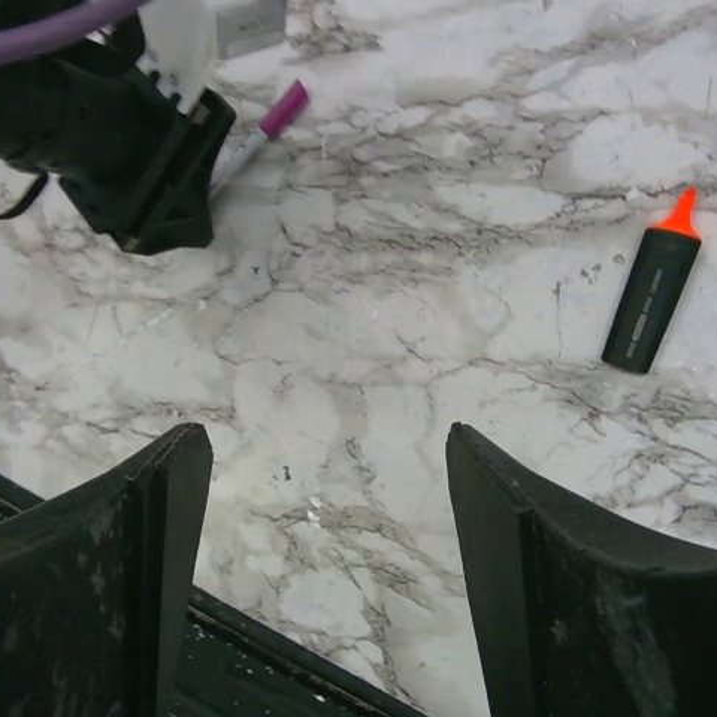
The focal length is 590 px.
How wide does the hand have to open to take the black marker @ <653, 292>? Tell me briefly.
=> Somewhere near 1.0 inches.
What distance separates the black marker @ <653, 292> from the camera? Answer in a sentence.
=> It's about 11.7 inches away.
